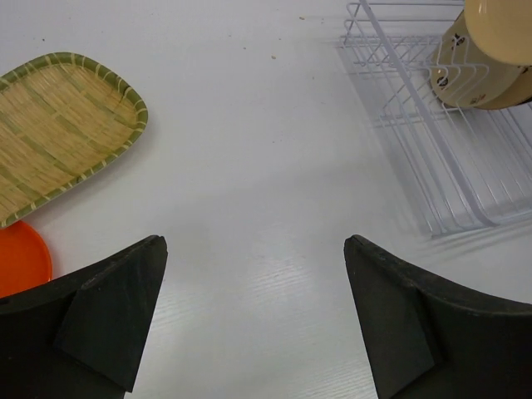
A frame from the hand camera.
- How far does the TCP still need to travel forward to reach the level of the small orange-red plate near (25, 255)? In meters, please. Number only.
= 0.084
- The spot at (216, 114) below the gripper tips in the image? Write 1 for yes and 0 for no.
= 0
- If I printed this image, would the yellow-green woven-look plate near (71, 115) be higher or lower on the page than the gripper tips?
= higher
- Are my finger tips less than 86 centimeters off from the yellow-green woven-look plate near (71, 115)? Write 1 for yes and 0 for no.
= 1
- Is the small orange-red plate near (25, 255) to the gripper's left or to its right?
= left
